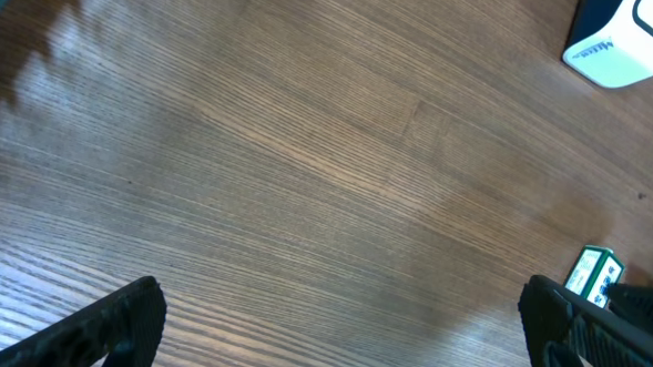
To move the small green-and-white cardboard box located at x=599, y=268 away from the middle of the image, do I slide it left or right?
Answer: right
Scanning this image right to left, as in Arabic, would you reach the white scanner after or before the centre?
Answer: before
